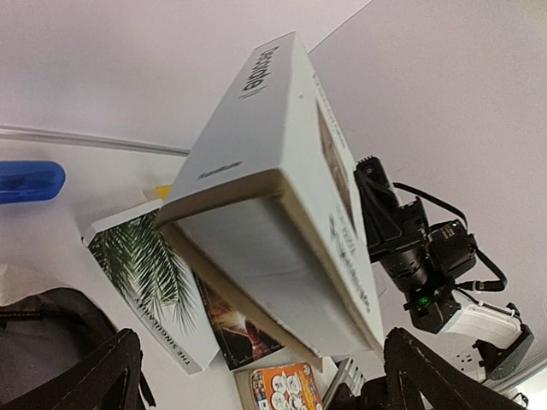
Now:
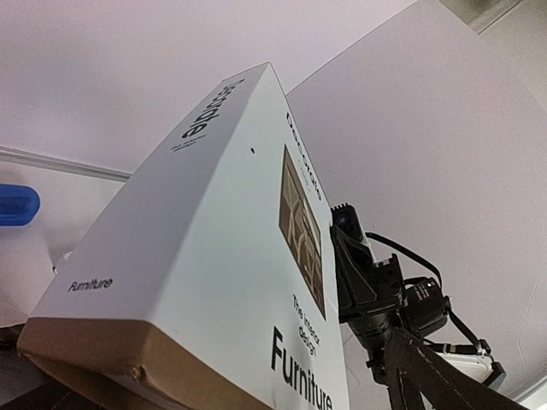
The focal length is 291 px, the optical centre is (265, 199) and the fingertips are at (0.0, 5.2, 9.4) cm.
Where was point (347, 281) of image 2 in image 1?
[373, 219]
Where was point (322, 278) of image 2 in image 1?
[351, 207]
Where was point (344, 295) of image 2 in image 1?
[372, 234]
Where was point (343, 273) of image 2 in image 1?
[369, 212]
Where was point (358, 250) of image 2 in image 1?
[383, 193]
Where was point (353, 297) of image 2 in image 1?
[380, 235]
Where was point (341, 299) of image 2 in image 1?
[369, 237]
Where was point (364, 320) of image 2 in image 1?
[394, 258]
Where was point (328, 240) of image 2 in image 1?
[353, 181]
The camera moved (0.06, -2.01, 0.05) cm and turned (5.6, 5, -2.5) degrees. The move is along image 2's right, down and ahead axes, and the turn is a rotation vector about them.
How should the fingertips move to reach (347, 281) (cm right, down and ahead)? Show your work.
Match in image 1: (373, 219)
Lens distortion: too large to triangulate
Depth ~ 25.2 cm
Right of the camera ~ 7.4 cm
Down from the camera ~ 7.5 cm
Offset = (right, down, depth) - fingertips = (7.4, 7.5, 25.2) - (0.0, 5.2, 9.4) = (7.4, 2.3, 15.8) cm
Between the fingers? no
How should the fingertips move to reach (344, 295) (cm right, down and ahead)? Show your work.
Match in image 1: (372, 234)
Lens distortion: too large to triangulate
Depth ~ 25.6 cm
Right of the camera ~ 7.4 cm
Down from the camera ~ 9.0 cm
Offset = (right, down, depth) - fingertips = (7.4, 9.0, 25.6) - (0.0, 5.2, 9.4) = (7.4, 3.8, 16.2) cm
Between the fingers? no
